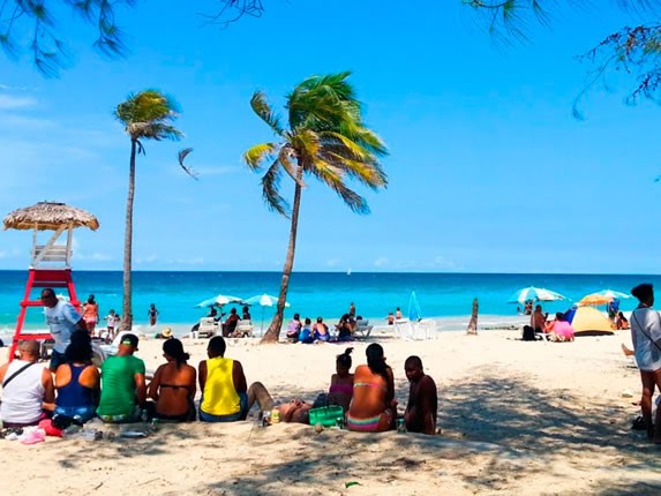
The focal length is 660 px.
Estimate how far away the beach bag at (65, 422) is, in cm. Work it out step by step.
Endpoints: (52, 420), (83, 423)
Actual span ≈ 27.9 cm
Span in pixels = √((83 - 52)² + (423 - 420)²) = 31 px
Depth = focal length × actual span / span in pixels = 660 × 27.9 / 31 = 594.0 cm
